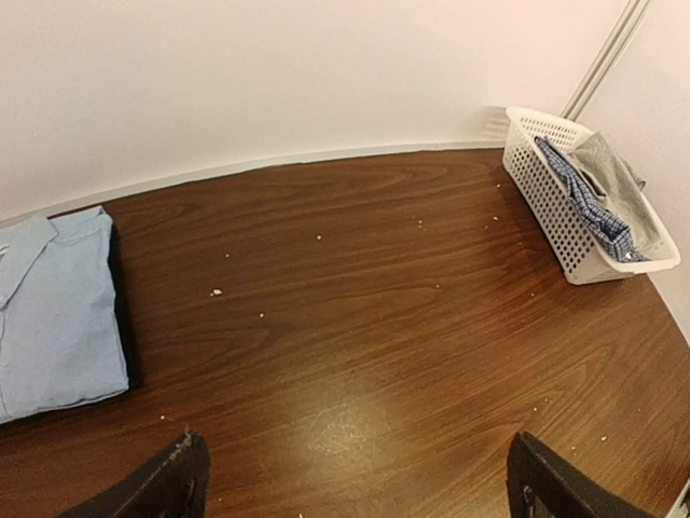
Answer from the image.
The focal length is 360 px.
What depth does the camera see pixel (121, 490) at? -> 0.057 metres
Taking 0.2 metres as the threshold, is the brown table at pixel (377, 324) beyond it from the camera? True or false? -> true
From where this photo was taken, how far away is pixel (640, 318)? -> 0.492 metres
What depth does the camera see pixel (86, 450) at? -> 0.244 metres
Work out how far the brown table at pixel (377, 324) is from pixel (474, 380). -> 0.126 metres
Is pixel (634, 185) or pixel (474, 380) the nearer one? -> pixel (474, 380)
